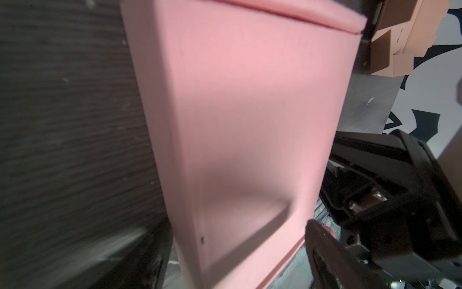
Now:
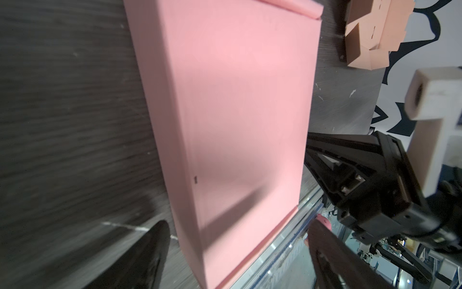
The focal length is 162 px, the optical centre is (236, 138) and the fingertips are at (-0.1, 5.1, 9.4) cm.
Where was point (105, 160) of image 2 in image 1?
[102, 195]
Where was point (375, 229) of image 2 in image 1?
[398, 270]
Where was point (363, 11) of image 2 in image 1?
[400, 18]
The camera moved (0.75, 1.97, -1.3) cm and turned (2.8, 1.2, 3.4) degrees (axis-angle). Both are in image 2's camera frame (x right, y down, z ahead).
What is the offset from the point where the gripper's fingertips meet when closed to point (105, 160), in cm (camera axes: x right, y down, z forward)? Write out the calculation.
In image 1: (102, 195)
Lens distortion: small
With the camera's turn undone = (102, 195) rotated by (-2.8, -1.2, -3.4) degrees = (97, 213)
Disparity in y = 213 - 160 = 53 px
Pixels from centre = 213 - 138 = 75 px
Depth = (focal length * move down - pixels from centre * move ahead) / disparity = (162 * 1.97 - 75 * (-1.3)) / 53 = (319.14 - (-97.5)) / 53 = 416.64 / 53 = 7.9 cm
Right of the camera = (x - centre x) * depth / focal length = (105 - 236) * 7.9 / 162 = -6.4 cm
Down from the camera = (y - centre y) * depth / focal length = (160 - 138) * 7.9 / 162 = 1.1 cm
Offset = (right, down, depth) - fingertips = (-6.4, 1.1, 7.9) - (-0.1, 5.1, 9.4) = (-6.3, -4.0, -1.5) cm
Between the fingers? no
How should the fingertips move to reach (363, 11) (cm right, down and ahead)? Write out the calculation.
In image 1: (400, 18)
Lens distortion: small
With the camera's turn undone = (400, 18) rotated by (-2.8, -1.2, -3.4) degrees = (381, 23)
Disparity in x = 381 - 363 = 18 px
Pixels from centre = 381 - 236 = 145 px
Depth = (focal length * move right - pixels from centre * move ahead) / disparity = (162 * 0.75 - 145 * (-1.3)) / 18 = (121.5 - (-188.5)) / 18 = 310 / 18 = 17.2 cm
Right of the camera: about 13.5 cm
Down from the camera: about -12.6 cm
Offset = (right, down, depth) - fingertips = (13.5, -12.6, 17.2) - (-0.1, 5.1, 9.4) = (13.6, -17.7, 7.8) cm
Between the fingers? no
